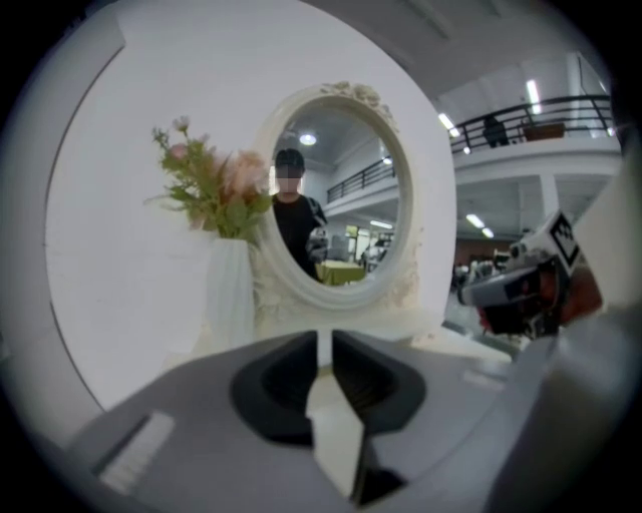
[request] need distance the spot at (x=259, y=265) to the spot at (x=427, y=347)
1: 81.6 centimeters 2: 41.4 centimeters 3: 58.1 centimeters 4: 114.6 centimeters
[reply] 3: 58.1 centimeters
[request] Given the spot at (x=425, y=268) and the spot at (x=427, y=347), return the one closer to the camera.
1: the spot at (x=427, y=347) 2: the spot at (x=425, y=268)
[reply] 1: the spot at (x=427, y=347)
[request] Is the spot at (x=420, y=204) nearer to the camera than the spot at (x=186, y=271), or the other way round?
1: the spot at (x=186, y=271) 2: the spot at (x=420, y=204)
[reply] 1: the spot at (x=186, y=271)
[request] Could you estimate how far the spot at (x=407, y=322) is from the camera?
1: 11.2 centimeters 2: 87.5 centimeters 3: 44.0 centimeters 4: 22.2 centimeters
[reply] 3: 44.0 centimeters
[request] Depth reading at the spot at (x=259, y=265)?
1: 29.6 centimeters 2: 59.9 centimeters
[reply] 1: 29.6 centimeters
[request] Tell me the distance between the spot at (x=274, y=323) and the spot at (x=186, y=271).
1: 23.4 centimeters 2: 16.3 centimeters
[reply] 1: 23.4 centimeters
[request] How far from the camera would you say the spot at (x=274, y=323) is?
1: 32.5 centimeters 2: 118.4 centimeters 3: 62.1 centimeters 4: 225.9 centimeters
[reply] 1: 32.5 centimeters
